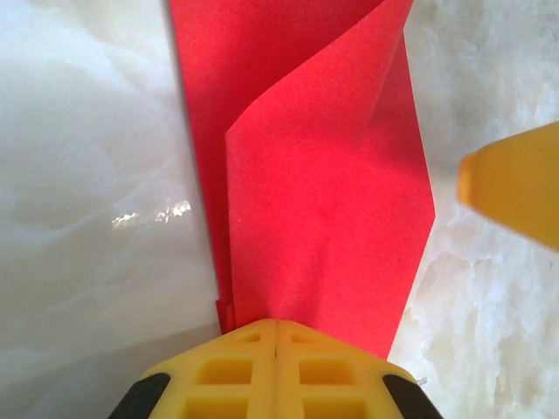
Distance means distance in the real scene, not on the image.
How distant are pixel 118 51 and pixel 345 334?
0.10 m

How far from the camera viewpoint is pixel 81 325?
0.07m

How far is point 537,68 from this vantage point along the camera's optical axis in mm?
207

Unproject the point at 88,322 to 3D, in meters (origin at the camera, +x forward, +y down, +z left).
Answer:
(0.071, 0.023, 0.039)

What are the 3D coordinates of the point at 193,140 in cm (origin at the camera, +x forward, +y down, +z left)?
(8.4, -1.8, 2.0)

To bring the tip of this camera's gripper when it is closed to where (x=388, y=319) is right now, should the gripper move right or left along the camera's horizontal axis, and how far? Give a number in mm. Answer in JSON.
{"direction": "right", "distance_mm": 41}

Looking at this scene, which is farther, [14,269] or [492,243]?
[492,243]

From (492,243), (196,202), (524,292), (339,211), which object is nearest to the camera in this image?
(196,202)

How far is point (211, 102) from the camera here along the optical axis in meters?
0.09

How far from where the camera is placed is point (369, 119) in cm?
11.8

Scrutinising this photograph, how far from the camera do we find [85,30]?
71 mm

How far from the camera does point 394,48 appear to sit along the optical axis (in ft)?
0.41

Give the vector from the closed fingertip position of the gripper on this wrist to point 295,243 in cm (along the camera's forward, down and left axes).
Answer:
(0.6, -2.5, -0.5)

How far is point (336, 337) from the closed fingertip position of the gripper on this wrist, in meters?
0.03

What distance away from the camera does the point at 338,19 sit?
11.1 centimetres

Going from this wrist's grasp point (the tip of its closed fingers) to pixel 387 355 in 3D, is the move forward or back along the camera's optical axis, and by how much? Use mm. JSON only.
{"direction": "forward", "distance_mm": 31}

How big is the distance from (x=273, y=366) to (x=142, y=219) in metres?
0.04

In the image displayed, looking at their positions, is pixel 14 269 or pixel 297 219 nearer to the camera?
pixel 14 269

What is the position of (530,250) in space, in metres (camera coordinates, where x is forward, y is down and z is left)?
(0.200, 0.023, -0.151)

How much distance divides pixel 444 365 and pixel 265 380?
118mm

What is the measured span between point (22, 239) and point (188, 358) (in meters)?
0.04

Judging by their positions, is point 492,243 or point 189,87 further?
point 492,243

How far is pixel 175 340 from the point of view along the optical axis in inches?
3.22

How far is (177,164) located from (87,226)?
2.4 centimetres

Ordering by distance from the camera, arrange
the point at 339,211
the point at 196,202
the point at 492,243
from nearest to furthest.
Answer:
the point at 196,202, the point at 339,211, the point at 492,243

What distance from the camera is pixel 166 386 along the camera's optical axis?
0.199 feet

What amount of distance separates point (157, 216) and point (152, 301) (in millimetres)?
20
